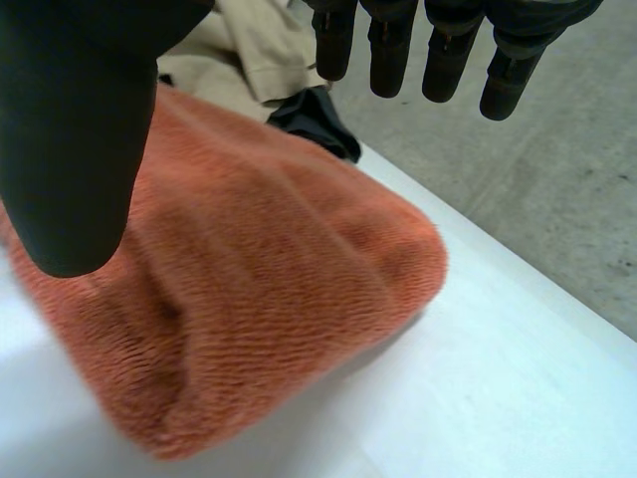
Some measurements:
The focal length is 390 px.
Query: If I'm looking through this camera, how far away is point 476,94 in inches? Tell me briefly.
Result: Point 476,94 is at a depth of 25.0 in.
